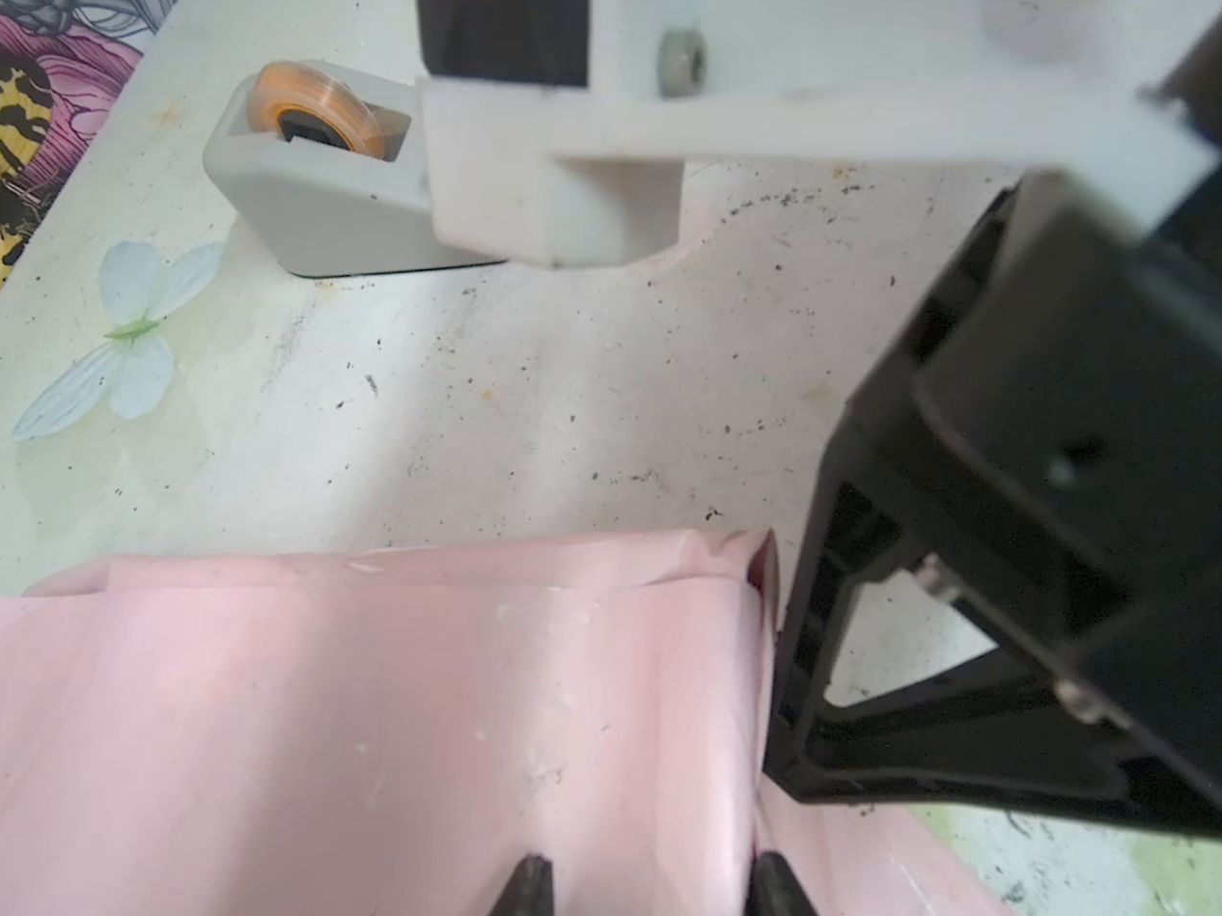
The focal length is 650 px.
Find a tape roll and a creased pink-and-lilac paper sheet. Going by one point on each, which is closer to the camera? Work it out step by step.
Tape roll: at (301, 102), depth ≈ 22.9 cm
Creased pink-and-lilac paper sheet: at (191, 794), depth ≈ 11.5 cm
Compare the depths: 11.5 < 22.9
Closer to the camera: creased pink-and-lilac paper sheet
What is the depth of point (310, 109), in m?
0.230
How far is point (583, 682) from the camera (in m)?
0.104
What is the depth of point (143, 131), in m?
0.363
